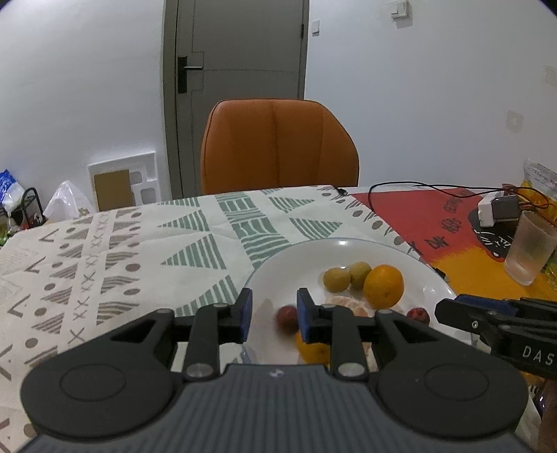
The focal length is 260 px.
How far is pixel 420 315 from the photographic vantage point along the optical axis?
207mm

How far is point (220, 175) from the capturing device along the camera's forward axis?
606mm

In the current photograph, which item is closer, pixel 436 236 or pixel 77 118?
pixel 436 236

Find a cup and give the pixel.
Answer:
(529,251)

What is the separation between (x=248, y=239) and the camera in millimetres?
336

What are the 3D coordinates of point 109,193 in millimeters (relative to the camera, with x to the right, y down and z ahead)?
(-1054, -248, 1375)

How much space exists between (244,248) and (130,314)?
16.0cm

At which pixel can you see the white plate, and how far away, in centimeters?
[348, 251], 27.8 centimeters

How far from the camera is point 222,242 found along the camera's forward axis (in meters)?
0.33

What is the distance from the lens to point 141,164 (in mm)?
1413

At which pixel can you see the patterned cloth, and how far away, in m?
[139, 244], 0.317 m

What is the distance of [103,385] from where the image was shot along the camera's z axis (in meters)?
0.04

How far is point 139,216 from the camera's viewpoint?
38.0 cm

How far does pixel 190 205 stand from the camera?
0.42 m

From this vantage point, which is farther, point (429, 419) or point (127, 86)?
point (127, 86)

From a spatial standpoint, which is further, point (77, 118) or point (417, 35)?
point (77, 118)

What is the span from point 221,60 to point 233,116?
3.280 feet

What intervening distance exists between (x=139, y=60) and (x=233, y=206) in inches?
54.37

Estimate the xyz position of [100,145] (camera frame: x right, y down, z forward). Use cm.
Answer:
(-108.6, -54.0, 126.3)

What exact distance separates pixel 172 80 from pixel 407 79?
1.25m
